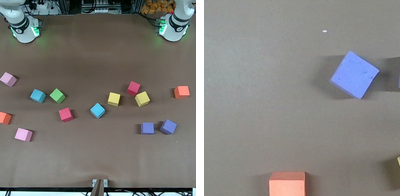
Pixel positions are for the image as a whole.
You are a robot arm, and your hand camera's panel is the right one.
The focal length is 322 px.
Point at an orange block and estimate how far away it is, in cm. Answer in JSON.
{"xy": [287, 193], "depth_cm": 57.1}
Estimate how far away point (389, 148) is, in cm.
62.2
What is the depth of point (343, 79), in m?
0.544
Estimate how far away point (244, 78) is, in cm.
60.3
